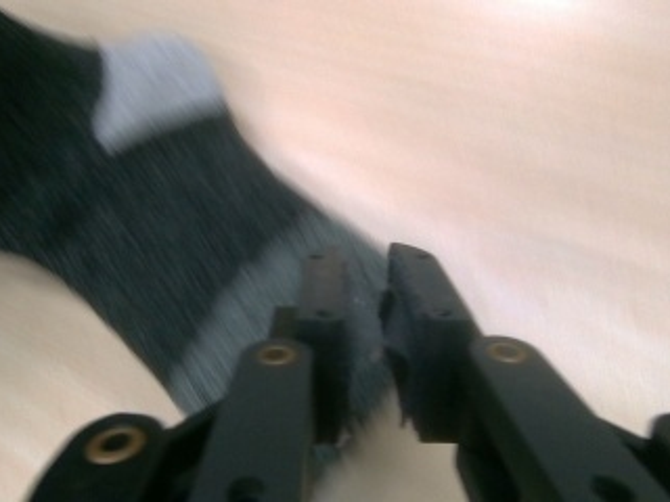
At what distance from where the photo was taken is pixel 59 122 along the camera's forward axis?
0.197m

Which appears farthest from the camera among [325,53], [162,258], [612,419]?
[325,53]

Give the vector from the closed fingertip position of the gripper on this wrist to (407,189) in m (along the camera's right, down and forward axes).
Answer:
(0.023, -0.031, 0.073)

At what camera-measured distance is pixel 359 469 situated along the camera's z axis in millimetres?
159

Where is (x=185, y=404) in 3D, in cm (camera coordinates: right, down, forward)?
(-5.4, 5.6, 16.3)

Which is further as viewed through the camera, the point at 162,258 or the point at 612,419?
the point at 162,258

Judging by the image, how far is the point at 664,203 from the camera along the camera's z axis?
16.7 cm

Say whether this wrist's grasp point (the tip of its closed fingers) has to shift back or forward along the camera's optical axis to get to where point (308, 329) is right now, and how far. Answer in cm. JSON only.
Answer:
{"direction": "back", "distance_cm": 3.8}

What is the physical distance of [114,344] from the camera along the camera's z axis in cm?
18.6

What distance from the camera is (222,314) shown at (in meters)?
0.170

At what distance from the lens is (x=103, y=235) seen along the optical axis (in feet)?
0.622

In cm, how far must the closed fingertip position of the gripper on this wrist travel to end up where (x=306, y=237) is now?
6.2

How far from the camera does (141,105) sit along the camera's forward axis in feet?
0.648

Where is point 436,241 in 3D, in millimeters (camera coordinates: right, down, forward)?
(39, -4, 178)

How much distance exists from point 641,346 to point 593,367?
0.057 ft

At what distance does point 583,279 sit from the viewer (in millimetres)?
165

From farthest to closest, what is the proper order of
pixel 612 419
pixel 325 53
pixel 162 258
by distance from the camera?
pixel 325 53, pixel 162 258, pixel 612 419

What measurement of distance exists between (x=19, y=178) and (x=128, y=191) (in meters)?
0.049

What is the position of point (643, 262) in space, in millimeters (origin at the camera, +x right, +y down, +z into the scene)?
(109, 4, 163)

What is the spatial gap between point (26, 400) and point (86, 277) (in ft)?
0.189

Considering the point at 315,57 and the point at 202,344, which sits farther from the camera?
the point at 315,57

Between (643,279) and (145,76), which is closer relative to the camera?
(643,279)

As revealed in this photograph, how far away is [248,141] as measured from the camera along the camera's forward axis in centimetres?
20.3

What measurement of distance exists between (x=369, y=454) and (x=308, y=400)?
0.115m

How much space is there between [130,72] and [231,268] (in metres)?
0.101

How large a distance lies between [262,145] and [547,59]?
0.125 meters

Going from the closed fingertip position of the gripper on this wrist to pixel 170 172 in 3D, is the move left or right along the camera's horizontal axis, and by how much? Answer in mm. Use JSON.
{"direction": "left", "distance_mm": 76}
